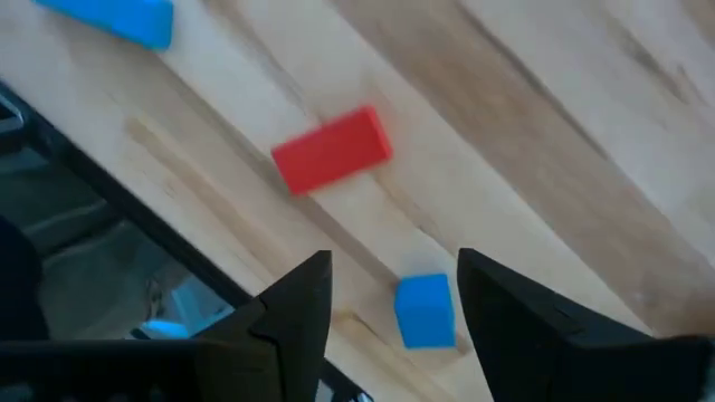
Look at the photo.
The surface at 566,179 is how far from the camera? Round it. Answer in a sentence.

Looking through the camera, the surface at 566,179 is about 19 centimetres away.

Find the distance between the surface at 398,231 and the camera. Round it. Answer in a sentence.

Seen from the camera, the surface at 398,231 lies at a depth of 22 centimetres.

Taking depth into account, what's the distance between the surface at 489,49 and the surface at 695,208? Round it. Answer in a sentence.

A string stretched from the surface at 489,49 to the surface at 695,208 would measure 13 centimetres.

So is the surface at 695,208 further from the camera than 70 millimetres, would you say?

Yes

